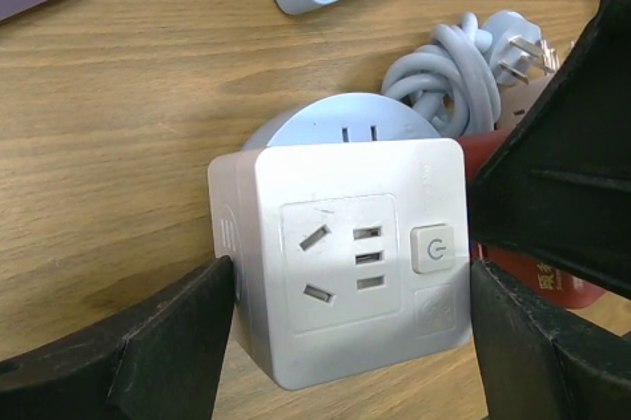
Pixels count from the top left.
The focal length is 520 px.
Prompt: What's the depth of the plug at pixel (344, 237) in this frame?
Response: 12.6 centimetres

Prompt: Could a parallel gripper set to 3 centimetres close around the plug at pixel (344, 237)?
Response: no

